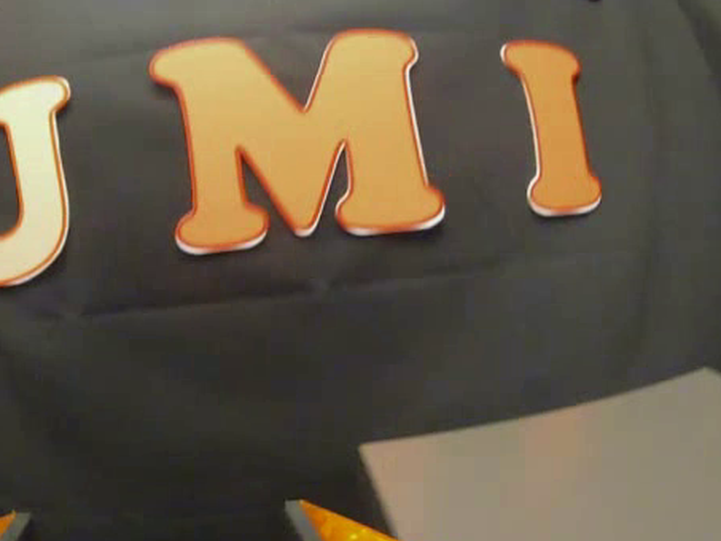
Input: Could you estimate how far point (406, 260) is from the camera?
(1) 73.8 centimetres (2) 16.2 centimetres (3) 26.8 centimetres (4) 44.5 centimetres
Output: 1
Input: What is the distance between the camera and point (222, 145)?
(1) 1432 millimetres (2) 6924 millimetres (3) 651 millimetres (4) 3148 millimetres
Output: 3
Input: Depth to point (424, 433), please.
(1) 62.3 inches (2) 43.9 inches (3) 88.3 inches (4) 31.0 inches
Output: 4
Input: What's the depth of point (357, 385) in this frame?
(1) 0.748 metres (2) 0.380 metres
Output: 1
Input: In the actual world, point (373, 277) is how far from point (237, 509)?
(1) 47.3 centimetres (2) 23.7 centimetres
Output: 1
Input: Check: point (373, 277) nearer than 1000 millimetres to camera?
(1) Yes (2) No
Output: 1
